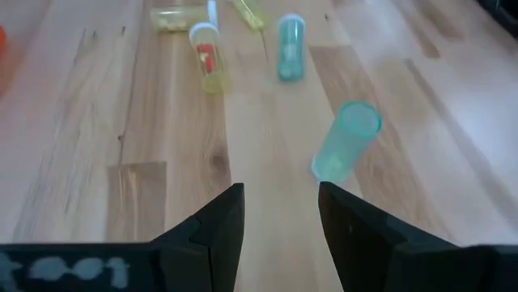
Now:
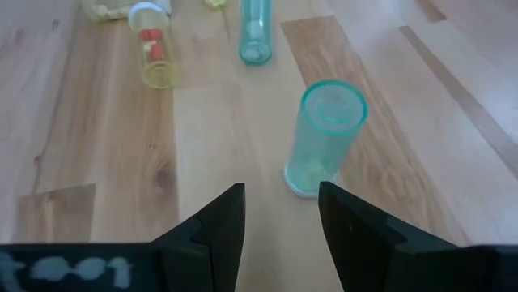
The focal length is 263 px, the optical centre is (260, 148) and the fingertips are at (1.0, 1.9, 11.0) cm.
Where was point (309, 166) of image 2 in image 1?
[332, 162]
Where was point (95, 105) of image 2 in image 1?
[161, 100]
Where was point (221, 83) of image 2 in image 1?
[260, 92]
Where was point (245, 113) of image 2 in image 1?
[280, 118]
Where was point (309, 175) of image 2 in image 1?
[332, 169]
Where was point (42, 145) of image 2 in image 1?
[122, 127]
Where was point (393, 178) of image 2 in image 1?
[392, 176]
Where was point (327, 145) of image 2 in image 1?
[352, 145]
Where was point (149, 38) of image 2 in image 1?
[205, 51]
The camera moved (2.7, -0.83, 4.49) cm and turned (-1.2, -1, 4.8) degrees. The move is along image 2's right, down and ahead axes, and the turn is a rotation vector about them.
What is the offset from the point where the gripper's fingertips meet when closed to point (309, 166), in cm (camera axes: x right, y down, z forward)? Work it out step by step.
In image 1: (332, 162)
Lens distortion: small
With the camera's turn undone = (332, 162) rotated by (1.2, 1, -4.8) degrees = (338, 150)
Parallax in x = 338 - 309 = 29 px
Pixels from centre = 338 - 260 = 78 px
Depth = (focal length * move right - pixels from centre * move ahead) / parallax = (263 * 2.7 - 78 * 4.49) / 29 = (710.1 - 350.22) / 29 = 359.88 / 29 = 12.4 cm
Right of the camera = (x - centre x) * depth / focal length = (309 - 260) * 12.4 / 263 = 2.3 cm
Down from the camera = (y - centre y) * depth / focal length = (166 - 148) * 12.4 / 263 = 0.8 cm
Offset = (right, down, depth) - fingertips = (2.3, 0.8, 12.4) - (1.0, 1.9, 11.0) = (1.3, -1.1, 1.4) cm
Would the fingertips close on that exact spot? no
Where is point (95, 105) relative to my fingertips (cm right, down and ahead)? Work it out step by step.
In image 1: (161, 100)
Lens distortion: small
With the camera's turn undone = (161, 100) rotated by (1.2, 1, -4.8) degrees = (162, 103)
Parallax in x = 162 - 95 = 67 px
Pixels from centre = 162 - 260 = -98 px
Depth = (focal length * move right - pixels from centre * move ahead) / parallax = (263 * 2.7 - (-98) * 4.49) / 67 = (710.1 - (-440.02)) / 67 = 1150.12 / 67 = 17.2 cm
Right of the camera ≈ -11.0 cm
Down from the camera ≈ -2.9 cm
Offset = (right, down, depth) - fingertips = (-11.0, -2.9, 17.2) - (1.0, 1.9, 11.0) = (-12.0, -4.8, 6.2) cm
Would the fingertips close on that exact spot? no
